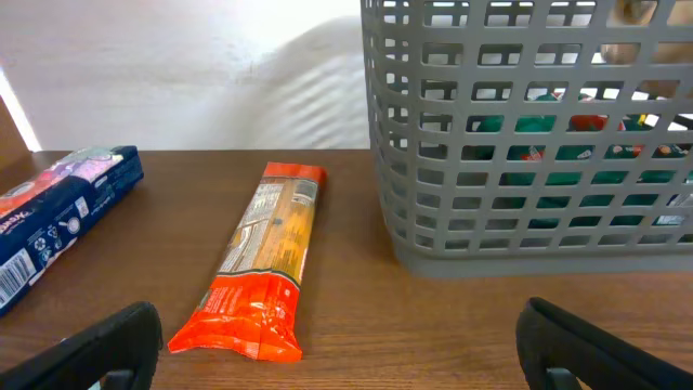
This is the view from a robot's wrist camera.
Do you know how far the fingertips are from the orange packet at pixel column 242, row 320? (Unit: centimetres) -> 19 cm
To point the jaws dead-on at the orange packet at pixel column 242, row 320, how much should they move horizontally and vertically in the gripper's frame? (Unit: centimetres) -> 8 cm to the left / 13 cm down
